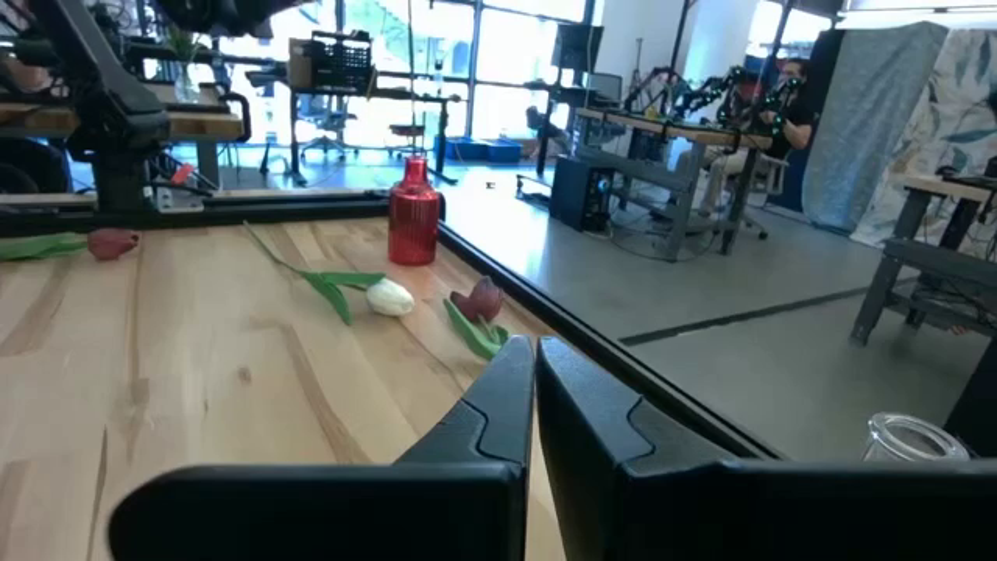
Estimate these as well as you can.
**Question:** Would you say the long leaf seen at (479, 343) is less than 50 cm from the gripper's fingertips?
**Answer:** Yes.

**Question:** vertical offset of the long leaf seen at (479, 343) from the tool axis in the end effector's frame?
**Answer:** 15.4 cm down.

